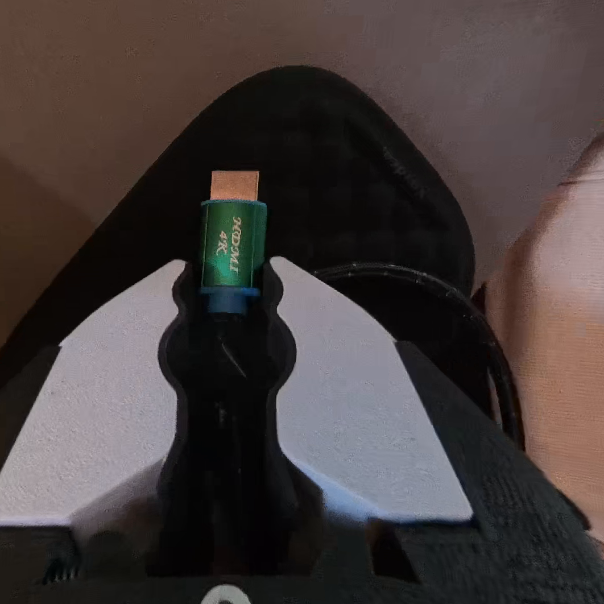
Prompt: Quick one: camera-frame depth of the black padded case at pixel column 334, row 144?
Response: 155 millimetres.

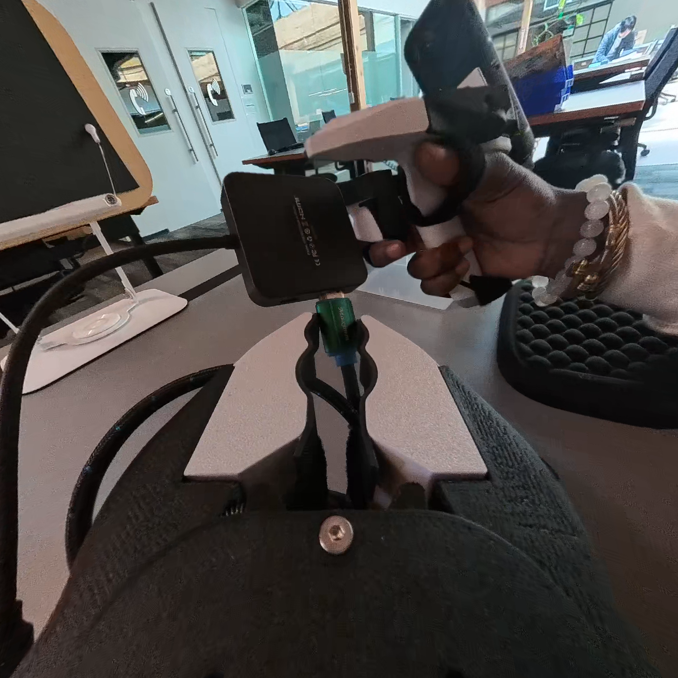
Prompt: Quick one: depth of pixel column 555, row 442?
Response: 187 millimetres.

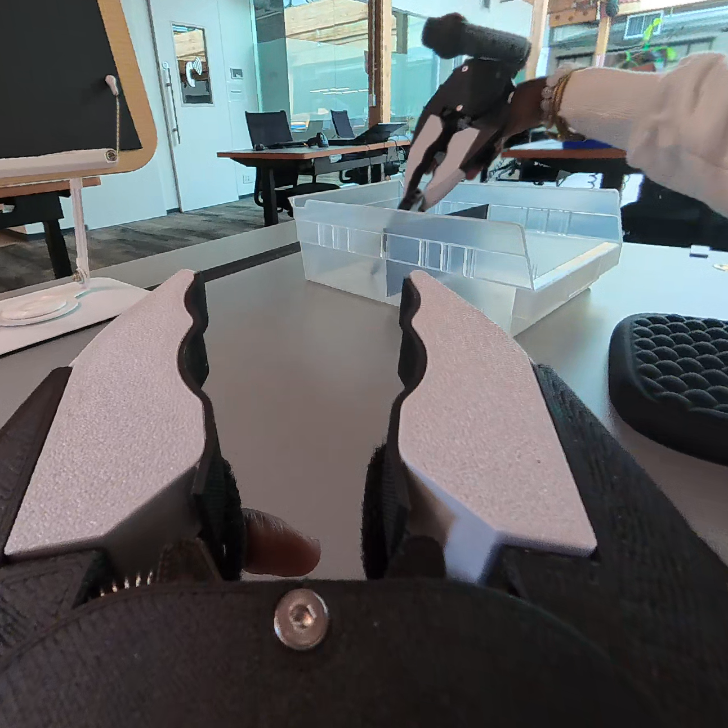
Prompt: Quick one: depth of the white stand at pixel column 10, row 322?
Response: 411 millimetres.

